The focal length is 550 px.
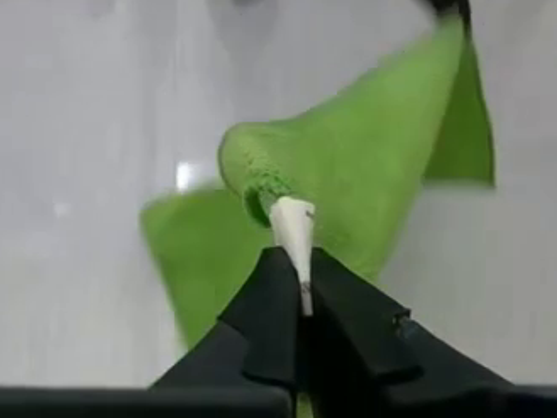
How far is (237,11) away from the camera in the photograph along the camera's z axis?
1.846ft

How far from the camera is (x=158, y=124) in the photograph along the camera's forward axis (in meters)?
0.505

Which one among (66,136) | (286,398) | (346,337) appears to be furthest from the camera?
(66,136)

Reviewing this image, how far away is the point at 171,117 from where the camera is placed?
50.8 centimetres

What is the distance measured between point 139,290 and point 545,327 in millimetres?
304

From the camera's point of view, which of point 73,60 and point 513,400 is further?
point 73,60

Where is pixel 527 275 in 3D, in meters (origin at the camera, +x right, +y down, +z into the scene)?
(0.184, 0.048, 0.417)

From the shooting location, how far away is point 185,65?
0.533m

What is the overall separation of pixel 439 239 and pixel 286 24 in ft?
0.888

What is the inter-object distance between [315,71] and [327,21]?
0.067 metres

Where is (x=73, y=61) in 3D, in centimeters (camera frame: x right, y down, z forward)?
(-20.7, -14.9, 53.7)

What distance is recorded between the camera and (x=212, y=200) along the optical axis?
18.10 inches

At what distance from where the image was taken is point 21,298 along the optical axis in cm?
43.5

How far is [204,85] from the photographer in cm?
52.3

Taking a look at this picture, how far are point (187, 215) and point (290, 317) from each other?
38.7cm

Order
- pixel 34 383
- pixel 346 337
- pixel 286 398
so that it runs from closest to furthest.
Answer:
pixel 286 398, pixel 346 337, pixel 34 383

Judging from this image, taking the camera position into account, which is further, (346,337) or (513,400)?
(346,337)

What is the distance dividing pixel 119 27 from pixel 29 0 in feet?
0.376

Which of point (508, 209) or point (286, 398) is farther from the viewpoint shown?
point (508, 209)

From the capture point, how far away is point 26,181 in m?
0.481

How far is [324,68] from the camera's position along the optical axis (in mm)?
531

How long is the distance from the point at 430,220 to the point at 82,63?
1.201 feet

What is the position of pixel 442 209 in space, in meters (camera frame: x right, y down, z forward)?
(0.129, 0.000, 0.441)
